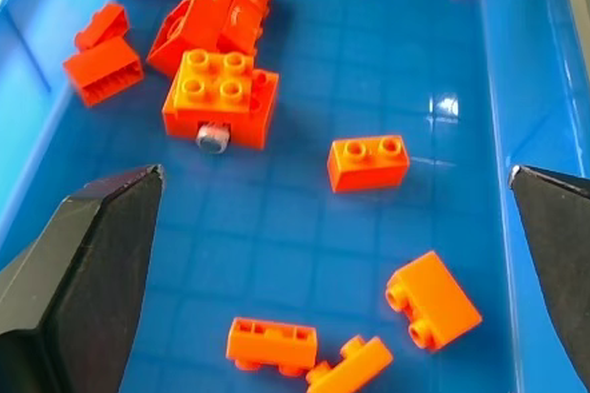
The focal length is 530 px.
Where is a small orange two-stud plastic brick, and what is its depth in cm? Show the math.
Position in the image: (423, 290)
Opposite edges: (406, 264), (453, 338)
Size in pixels = sqrt((453 - 406)^2 + (338 - 264)^2) = 88 px
Actual size ≈ 3.0 cm
Depth = focal length * actual size / size in pixels = 530 * 3.0 / 88 = 18.1 cm
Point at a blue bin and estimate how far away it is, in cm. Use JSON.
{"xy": [423, 56], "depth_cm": 27.2}
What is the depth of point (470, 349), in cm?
19.4
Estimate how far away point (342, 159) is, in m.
0.21
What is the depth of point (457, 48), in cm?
27.7
